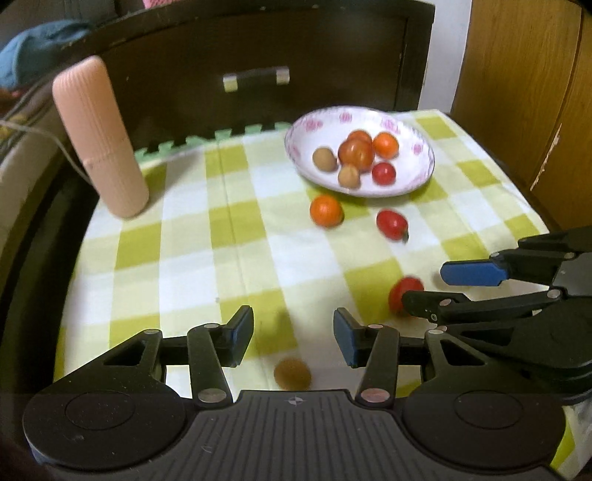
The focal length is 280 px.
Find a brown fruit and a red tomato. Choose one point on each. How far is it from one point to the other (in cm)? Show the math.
Brown fruit: pixel (293, 373), depth ≈ 18.8 cm
Red tomato: pixel (392, 224), depth ≈ 25.4 cm
Gap in the image plane ≈ 14.8 cm
Depth gap = 25.4 - 18.8 = 6.6 cm
Total distance = √(gap in the image plane² + depth gap²) = √(14.8² + 6.6²) = 16.2 cm
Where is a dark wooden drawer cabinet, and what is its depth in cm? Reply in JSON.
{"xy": [259, 56], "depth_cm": 30.6}
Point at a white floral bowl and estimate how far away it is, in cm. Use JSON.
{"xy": [415, 185], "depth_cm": 26.8}
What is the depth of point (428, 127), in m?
0.382
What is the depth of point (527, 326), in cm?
7.7
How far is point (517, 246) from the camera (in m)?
0.253
